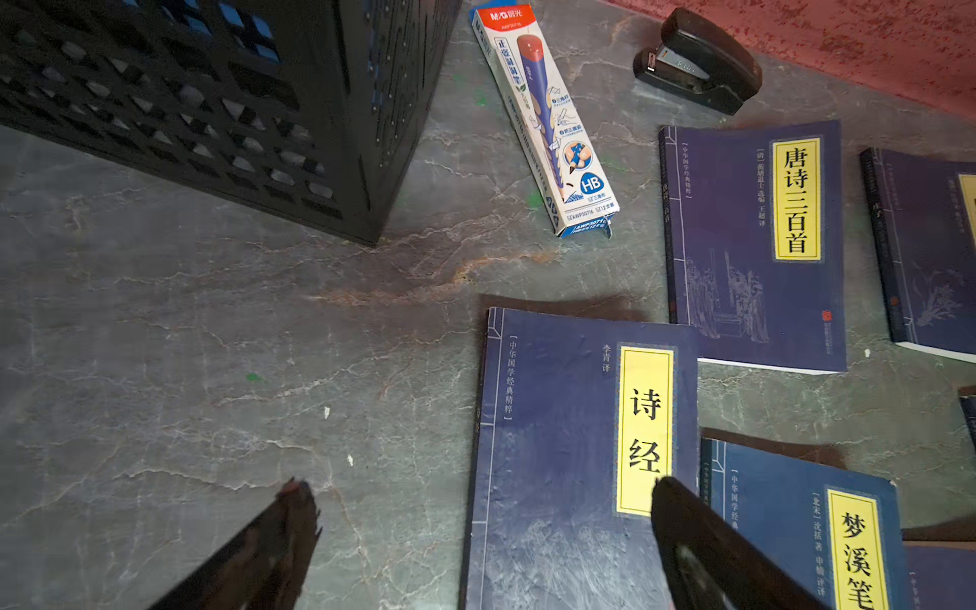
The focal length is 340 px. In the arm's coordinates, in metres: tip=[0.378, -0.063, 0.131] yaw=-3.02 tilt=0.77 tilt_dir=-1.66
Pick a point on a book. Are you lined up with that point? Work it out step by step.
Book: at (750, 185)
Going straight down, the gripper lands at: (444, 447)
Error right in the image ≈ 0.242 m
Error up in the image ≈ 0.186 m
Image right, in the arm's axes = (cos(yaw), sin(yaw)) = (cos(-3.02), sin(-3.02)) = (-0.993, -0.121)
Image up, in the arm's axes = (-sin(yaw), cos(yaw)) = (0.121, -0.993)
Move = error right · image right + error up · image up = 0.242 · (-0.993, -0.121) + 0.186 · (0.121, -0.993) = (-0.218, -0.214) m
Target = tip + move = (0.378, -0.063) + (-0.218, -0.214) = (0.160, -0.277) m
Distance to move = √((-0.218)² + (-0.214)²) = 0.305 m
Lined up (within 0.02 m)? 0.305 ≥ 0.02, so no
